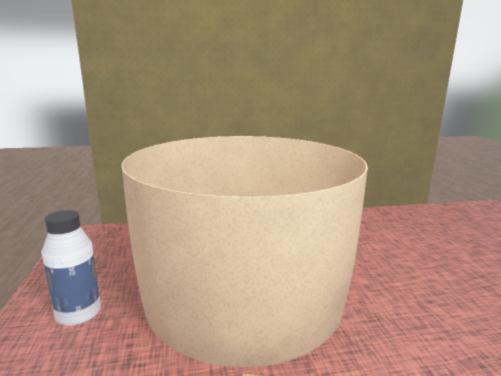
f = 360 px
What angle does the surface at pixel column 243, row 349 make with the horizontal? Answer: 84 degrees
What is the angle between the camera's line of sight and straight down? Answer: 71 degrees
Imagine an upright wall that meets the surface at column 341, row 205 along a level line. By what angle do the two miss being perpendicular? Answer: 90 degrees
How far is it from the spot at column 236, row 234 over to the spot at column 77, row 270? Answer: 18.6 cm
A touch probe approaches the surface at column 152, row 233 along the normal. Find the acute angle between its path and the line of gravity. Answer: 89 degrees
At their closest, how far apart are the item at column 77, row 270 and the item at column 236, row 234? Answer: 4.0 cm
